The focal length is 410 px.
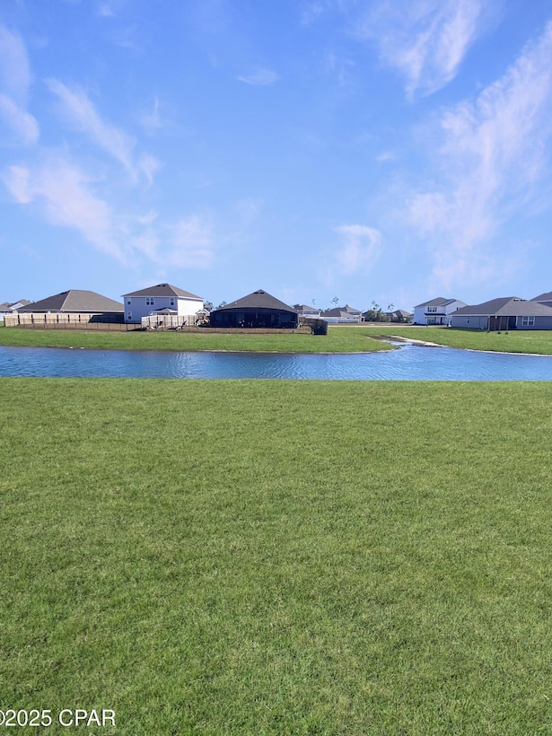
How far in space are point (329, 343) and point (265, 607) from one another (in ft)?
108

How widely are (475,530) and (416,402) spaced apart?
269 inches

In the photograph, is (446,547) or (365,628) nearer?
(365,628)

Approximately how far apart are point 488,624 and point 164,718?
9.18ft

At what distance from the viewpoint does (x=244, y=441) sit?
8.39 meters

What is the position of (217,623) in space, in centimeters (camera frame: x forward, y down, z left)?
(357, 225, 51)

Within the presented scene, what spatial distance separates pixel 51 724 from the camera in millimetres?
2752

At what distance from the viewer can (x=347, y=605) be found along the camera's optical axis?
3.81 meters

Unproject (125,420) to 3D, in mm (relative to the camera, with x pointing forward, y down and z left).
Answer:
(9535, 1236, 3531)

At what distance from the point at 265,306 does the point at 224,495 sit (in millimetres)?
52732

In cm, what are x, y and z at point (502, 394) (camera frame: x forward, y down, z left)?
(1292, 84, -713)

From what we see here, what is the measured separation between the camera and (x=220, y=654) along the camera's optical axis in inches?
128

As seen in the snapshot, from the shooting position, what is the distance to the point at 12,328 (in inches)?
1860

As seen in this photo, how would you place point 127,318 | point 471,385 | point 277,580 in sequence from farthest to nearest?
point 127,318, point 471,385, point 277,580

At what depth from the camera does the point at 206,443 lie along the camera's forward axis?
8.18 metres

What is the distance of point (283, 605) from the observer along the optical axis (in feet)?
12.4

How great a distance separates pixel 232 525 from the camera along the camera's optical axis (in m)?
5.16

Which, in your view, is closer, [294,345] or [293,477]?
[293,477]

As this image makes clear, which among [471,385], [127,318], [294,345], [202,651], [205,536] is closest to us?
[202,651]

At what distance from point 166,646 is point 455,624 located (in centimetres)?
252

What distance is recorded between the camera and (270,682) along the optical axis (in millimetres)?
3026

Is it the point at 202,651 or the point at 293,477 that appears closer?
the point at 202,651

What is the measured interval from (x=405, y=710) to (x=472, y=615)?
4.12ft
